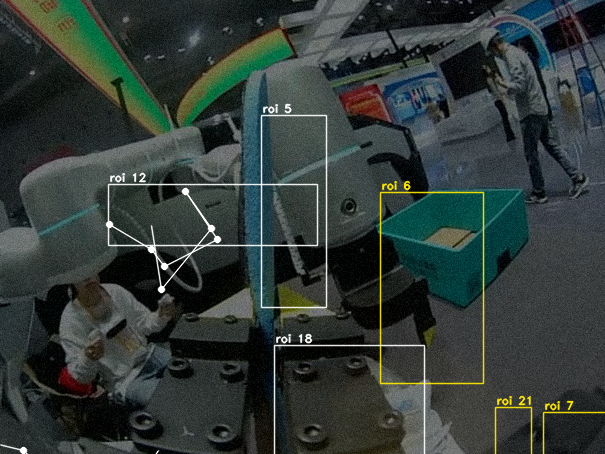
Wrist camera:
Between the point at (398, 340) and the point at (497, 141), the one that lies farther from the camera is the point at (497, 141).
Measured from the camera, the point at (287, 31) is 6.03 meters away.
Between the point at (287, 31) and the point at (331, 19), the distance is 1.29 meters.
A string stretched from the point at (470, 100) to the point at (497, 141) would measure 2.23 meters.
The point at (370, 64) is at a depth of 7.18 meters.
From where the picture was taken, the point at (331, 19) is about 6.03 meters away.
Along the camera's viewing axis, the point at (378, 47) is 6.94 meters out.
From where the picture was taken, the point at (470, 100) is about 5.44 meters away.
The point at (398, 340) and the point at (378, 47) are 8.69 meters apart.
